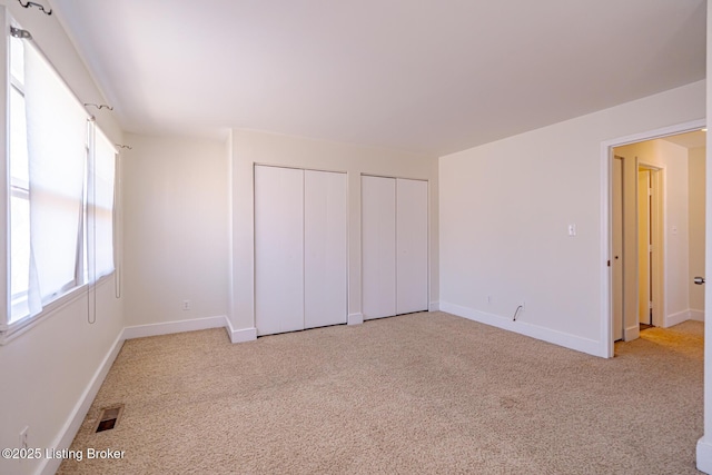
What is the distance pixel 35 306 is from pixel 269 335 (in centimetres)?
267

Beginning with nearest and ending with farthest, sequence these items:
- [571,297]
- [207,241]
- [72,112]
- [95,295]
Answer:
[72,112] → [95,295] → [571,297] → [207,241]

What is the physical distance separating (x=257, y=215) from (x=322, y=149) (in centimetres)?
122

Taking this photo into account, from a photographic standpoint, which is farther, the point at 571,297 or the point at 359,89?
the point at 571,297

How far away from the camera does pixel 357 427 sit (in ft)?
6.84

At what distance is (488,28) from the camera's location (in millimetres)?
1885

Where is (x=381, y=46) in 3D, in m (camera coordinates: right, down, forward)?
(0.16, -1.24, 2.06)

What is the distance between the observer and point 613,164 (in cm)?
331

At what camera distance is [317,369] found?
2.98 meters

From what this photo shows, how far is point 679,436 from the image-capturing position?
197 cm

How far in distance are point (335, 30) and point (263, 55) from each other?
1.91 ft

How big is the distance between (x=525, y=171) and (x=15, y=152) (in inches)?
173

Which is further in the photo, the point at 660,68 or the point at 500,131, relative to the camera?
the point at 500,131

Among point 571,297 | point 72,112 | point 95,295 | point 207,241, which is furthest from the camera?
point 207,241

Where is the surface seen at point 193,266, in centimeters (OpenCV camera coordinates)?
(-215, 38, 420)

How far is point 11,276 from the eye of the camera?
53.5 inches

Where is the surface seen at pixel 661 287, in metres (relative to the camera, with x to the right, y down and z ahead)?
(4.17, 0.68, 4.34)

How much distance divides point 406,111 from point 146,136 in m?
3.21

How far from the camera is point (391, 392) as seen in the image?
2.55 m

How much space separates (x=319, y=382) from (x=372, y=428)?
30.8 inches

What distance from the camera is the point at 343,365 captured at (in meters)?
3.08

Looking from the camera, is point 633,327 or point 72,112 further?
point 633,327

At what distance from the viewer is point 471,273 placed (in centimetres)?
467
